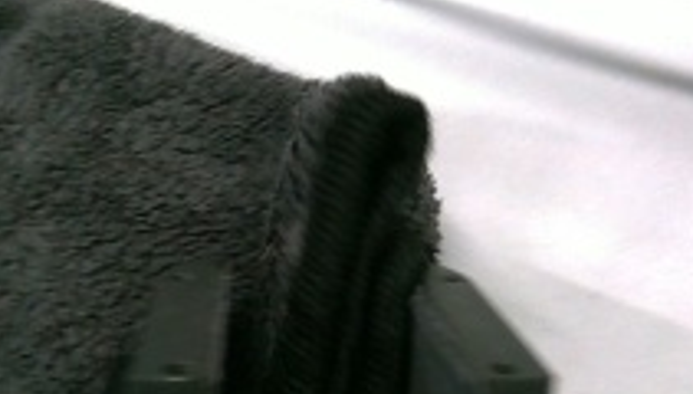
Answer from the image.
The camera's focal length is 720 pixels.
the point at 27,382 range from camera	88 millimetres
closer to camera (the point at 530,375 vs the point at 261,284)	the point at 530,375
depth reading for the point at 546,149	128 millimetres
